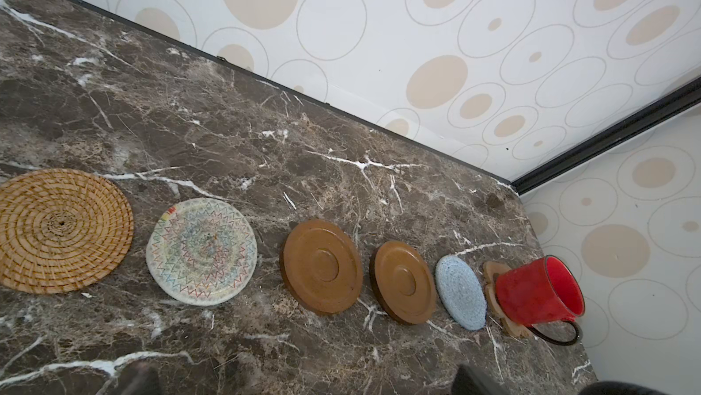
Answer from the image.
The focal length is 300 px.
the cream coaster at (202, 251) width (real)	10.3 centimetres
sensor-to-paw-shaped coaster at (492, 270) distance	53.1 centimetres
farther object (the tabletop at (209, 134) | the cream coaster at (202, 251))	The tabletop
